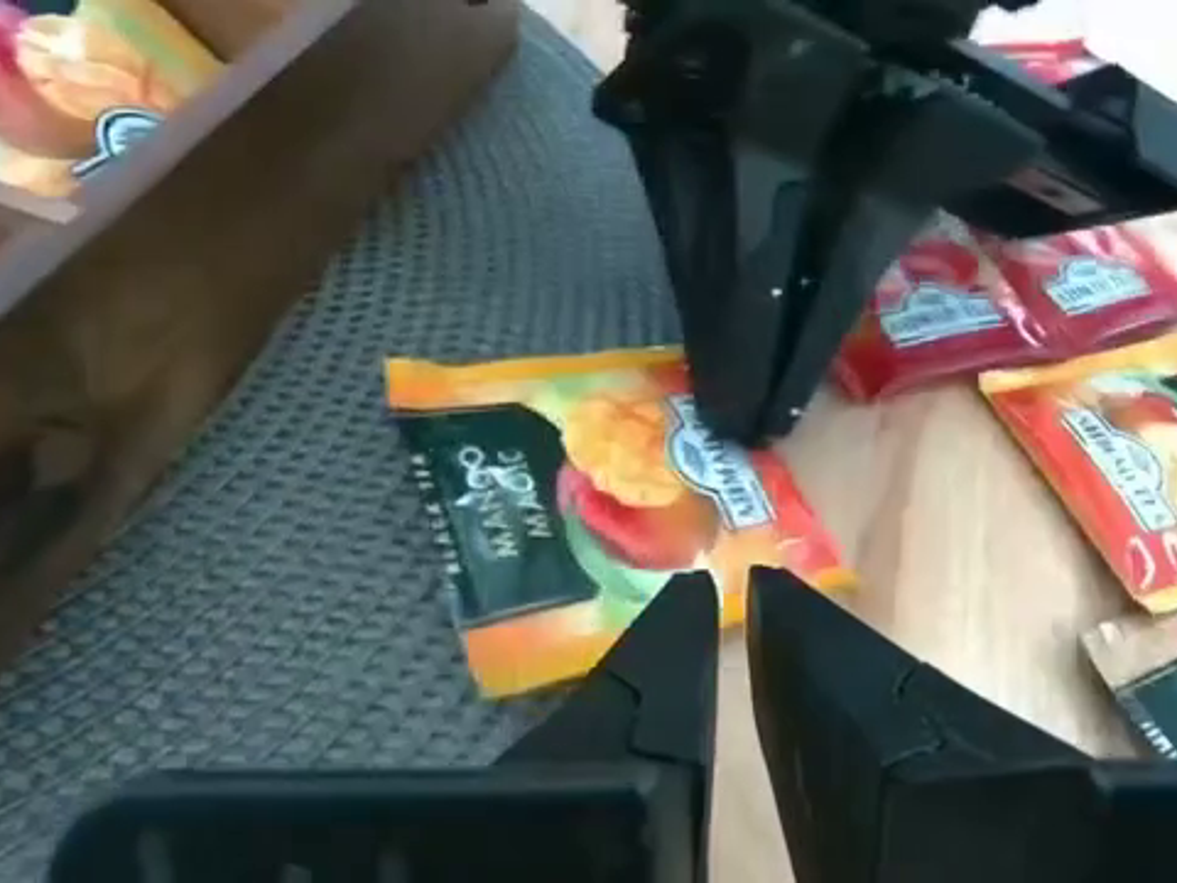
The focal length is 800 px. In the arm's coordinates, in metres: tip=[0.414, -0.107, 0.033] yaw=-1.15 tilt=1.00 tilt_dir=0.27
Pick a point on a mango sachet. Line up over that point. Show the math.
Mango sachet: at (599, 513)
Where the gripper would land: (668, 670)
Gap right in the image ~ -0.014 m
Gap up in the image ~ 0.025 m
Image right, in the arm's axes = (cos(yaw), sin(yaw)) = (cos(-1.15), sin(-1.15)) = (0.408, -0.913)
Image up, in the arm's axes = (-sin(yaw), cos(yaw)) = (0.913, 0.408)
Move = gap right * image right + gap up * image up = -0.014 * (0.408, -0.913) + 0.025 * (0.913, 0.408) = (0.017, 0.023) m
Target = tip + move = (0.414, -0.107) + (0.017, 0.023) = (0.431, -0.084) m
Length of the move = sqrt(0.017**2 + 0.023**2) = 0.029 m
Already lined up (within 0.02 m)? 0.029 >= 0.02, so no
